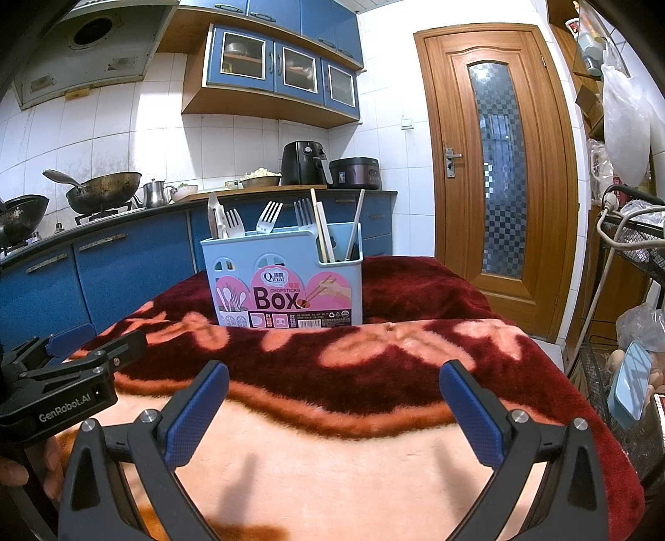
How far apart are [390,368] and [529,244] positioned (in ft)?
4.466

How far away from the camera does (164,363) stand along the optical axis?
213 mm

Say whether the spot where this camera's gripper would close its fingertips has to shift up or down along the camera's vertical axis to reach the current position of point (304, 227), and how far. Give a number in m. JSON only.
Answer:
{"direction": "up", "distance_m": 0.114}

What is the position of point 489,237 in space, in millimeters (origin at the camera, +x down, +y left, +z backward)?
(-286, -877, -1216)

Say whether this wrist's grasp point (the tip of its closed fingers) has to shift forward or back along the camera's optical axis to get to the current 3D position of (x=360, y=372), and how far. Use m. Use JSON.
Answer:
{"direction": "forward", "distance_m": 0.072}

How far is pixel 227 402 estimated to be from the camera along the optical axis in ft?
0.553

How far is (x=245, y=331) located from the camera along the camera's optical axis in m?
0.281

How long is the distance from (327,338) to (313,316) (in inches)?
1.42

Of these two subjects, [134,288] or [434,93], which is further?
[434,93]

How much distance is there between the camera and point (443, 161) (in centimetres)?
123.6

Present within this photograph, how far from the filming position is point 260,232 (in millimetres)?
318

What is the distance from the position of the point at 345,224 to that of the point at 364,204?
42.93 inches

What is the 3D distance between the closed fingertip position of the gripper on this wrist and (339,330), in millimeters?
142

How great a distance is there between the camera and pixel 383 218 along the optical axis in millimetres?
1489

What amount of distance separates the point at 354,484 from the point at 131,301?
0.745 meters

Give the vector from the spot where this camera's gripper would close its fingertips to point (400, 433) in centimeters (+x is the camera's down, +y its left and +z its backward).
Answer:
(5.2, -4.0, -0.7)

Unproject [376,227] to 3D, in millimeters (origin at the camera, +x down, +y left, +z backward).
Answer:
(-359, -250, -1438)

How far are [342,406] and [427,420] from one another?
0.193 feet

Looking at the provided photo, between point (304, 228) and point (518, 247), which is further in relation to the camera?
point (518, 247)

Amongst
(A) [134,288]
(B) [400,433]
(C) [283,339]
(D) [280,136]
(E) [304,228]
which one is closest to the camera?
(B) [400,433]

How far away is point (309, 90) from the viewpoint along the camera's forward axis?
108.7 cm

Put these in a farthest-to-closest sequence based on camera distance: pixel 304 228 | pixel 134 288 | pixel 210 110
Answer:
pixel 210 110 > pixel 134 288 > pixel 304 228

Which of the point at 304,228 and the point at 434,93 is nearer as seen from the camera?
the point at 304,228

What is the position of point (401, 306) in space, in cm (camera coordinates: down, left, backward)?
(2.4, -9.1, -33.5)

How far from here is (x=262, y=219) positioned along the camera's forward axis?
32.0 centimetres

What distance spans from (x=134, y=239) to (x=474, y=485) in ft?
2.644

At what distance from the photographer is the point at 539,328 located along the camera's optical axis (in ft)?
3.638
